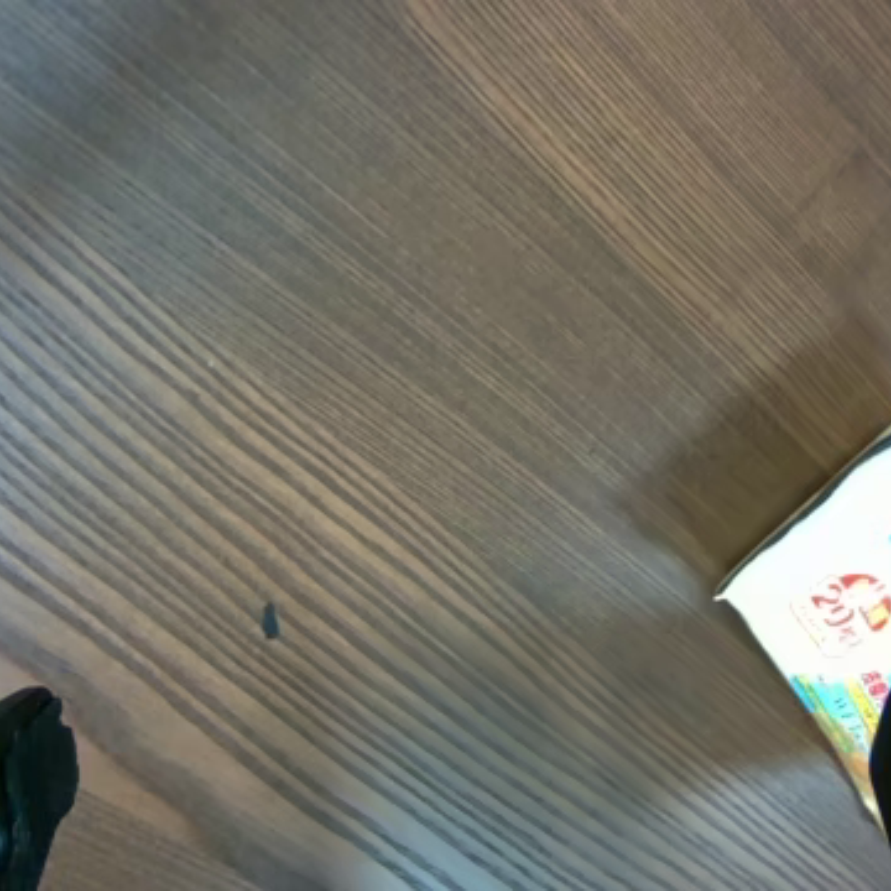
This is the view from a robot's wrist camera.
how far left-right is the shared snack bag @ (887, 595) relative to the hand
(Unit: cm) Round it. -> Right 17 centimeters
Would the gripper still be short of the shared snack bag after advancing 30 centimeters in the direction it points? -> No
